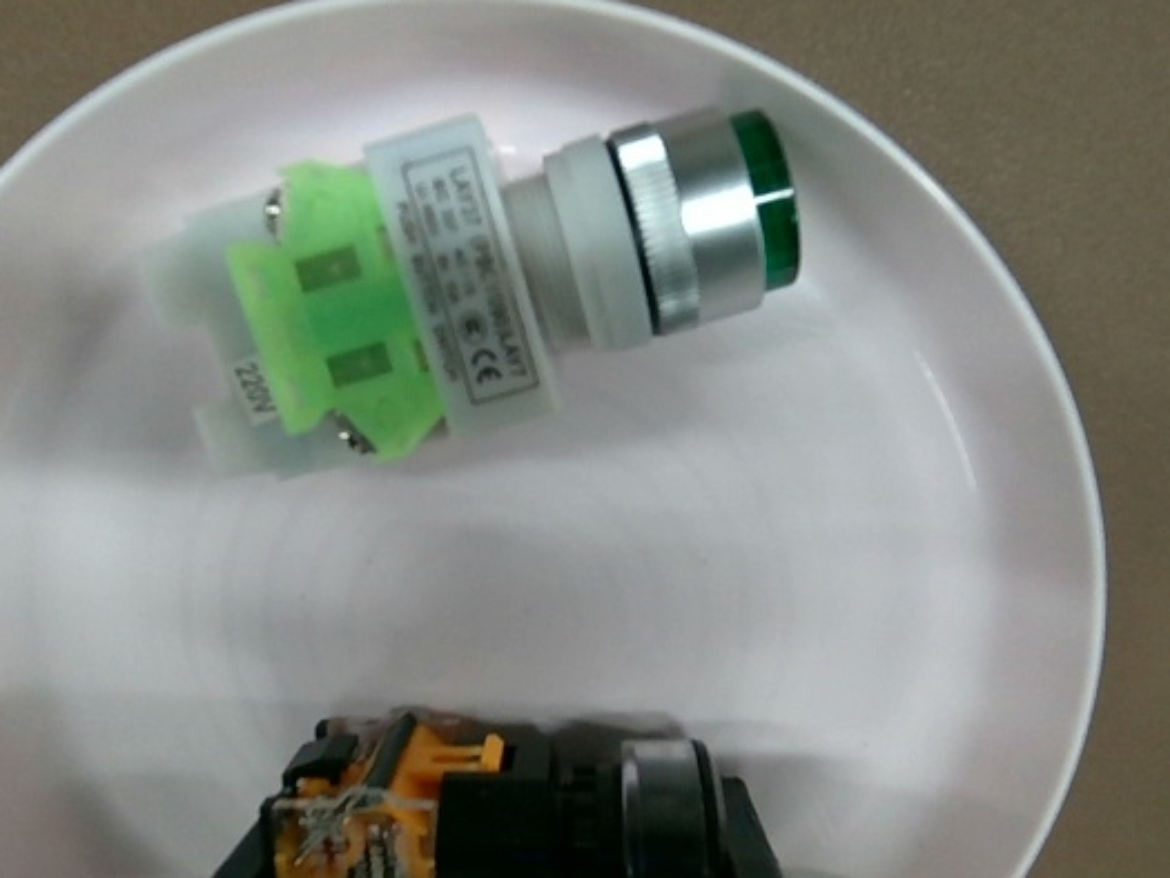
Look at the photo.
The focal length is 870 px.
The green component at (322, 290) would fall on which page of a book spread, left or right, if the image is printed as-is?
left

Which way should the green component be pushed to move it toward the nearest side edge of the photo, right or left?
left

